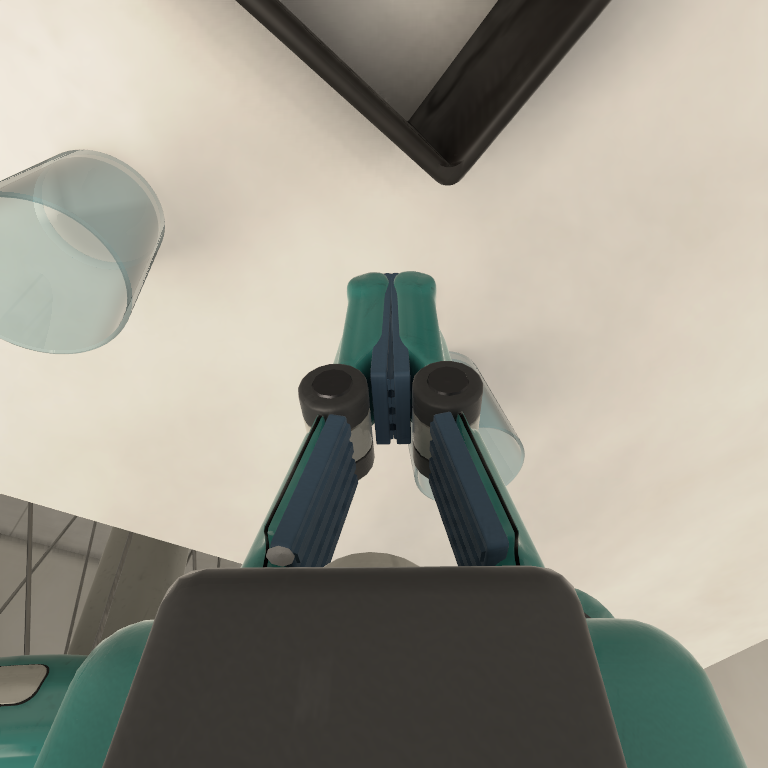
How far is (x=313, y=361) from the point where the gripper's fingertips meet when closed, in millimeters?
238

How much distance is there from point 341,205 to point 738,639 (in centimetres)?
101.5

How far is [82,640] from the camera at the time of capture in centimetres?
82.1

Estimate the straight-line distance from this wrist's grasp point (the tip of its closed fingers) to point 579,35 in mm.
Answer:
139

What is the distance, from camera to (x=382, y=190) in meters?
0.298

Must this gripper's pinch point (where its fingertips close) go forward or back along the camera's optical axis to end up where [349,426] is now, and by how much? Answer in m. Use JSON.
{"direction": "back", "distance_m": 0.038}

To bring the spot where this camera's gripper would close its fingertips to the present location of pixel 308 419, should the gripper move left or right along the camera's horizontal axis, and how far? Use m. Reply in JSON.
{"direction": "left", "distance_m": 0.018}

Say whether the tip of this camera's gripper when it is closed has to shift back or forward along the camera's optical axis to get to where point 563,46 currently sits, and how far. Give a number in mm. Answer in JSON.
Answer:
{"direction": "forward", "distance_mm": 42}

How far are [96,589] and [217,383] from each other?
766 mm

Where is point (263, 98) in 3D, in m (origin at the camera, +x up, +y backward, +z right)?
(0.153, -0.260, -0.065)

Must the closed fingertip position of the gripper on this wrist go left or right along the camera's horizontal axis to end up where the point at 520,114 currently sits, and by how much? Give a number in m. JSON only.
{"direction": "right", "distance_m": 0.077}

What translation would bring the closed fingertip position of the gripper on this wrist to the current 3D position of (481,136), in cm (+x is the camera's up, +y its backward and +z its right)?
(8.5, -5.8, 3.6)

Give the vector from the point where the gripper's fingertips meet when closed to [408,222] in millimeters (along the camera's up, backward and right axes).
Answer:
(90, -177, 13)

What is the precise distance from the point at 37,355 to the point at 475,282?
0.308 m

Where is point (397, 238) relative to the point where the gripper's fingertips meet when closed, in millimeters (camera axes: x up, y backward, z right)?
(82, -182, 6)

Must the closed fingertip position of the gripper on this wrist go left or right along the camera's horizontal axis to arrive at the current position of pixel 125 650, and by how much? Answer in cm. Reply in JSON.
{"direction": "left", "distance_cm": 3.1}

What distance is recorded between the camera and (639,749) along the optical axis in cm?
4.4

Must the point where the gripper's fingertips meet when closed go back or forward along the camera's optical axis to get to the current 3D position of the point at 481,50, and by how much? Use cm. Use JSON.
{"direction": "forward", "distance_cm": 9.8}

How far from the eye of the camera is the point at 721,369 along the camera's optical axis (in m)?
0.434

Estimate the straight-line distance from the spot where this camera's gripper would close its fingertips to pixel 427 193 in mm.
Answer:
199
